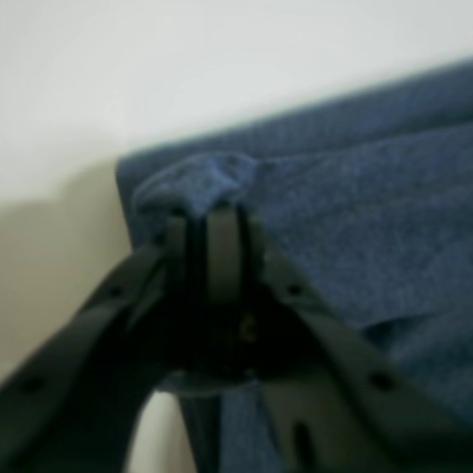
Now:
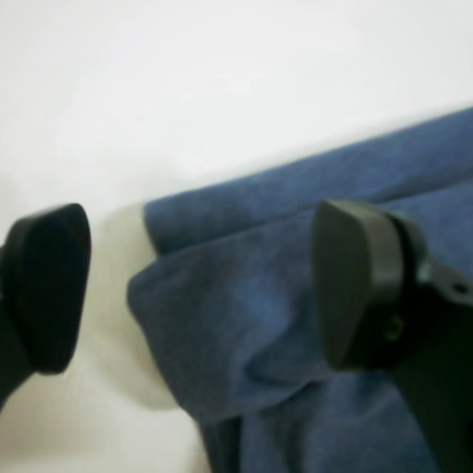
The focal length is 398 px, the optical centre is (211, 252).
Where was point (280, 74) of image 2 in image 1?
[282, 13]
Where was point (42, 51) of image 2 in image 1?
out of view
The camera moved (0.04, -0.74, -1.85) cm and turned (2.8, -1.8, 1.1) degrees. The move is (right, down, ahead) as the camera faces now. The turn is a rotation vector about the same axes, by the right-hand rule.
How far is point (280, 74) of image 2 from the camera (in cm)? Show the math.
In image 1: (282, 13)
Lens distortion: small
Without the rotation = (282, 13) rotated by (-2.8, 1.8, -1.1) degrees = (289, 36)
Disparity in y = 36 - 74 = -38 px
Pixels from centre = 36 - 252 = -216 px
Depth = (focal length * move down - pixels from centre * move ahead) / disparity = (398 * (-0.74) - (-216) * (-1.85)) / (-38) = (-294.52 - 399.6) / (-38) = -694.12 / (-38) = 18.3 cm
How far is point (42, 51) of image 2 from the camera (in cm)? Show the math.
In image 1: out of view, so can't triangulate
Depth: about 20.6 cm
